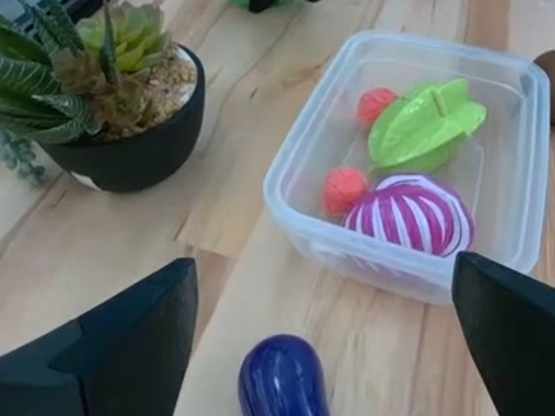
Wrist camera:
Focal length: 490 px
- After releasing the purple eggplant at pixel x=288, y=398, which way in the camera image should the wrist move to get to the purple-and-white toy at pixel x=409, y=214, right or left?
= right
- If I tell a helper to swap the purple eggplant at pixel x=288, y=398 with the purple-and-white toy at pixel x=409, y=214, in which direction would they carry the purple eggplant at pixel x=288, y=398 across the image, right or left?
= right
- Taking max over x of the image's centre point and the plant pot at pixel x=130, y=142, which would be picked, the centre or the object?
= the centre
